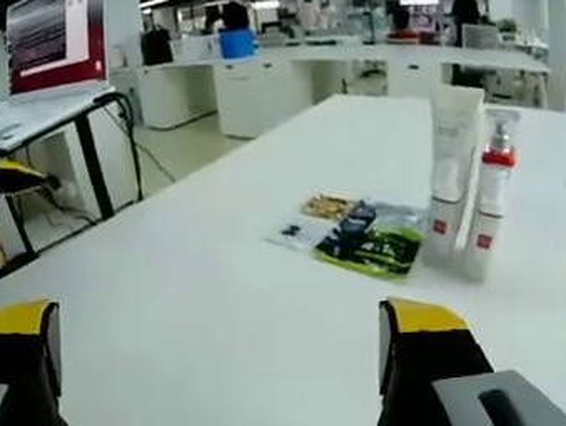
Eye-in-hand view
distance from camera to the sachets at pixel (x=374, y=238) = 0.432 m.
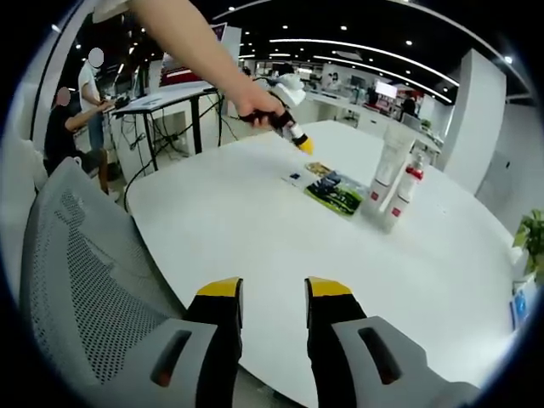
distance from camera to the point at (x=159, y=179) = 0.369 m.
